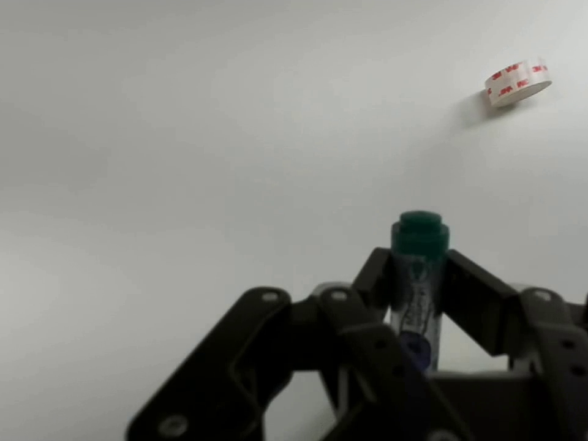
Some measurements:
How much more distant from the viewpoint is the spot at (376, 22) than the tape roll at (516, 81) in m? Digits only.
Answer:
0.048
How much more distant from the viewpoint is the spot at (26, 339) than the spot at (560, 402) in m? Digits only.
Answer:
0.253
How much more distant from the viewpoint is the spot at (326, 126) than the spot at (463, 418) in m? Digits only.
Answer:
0.259
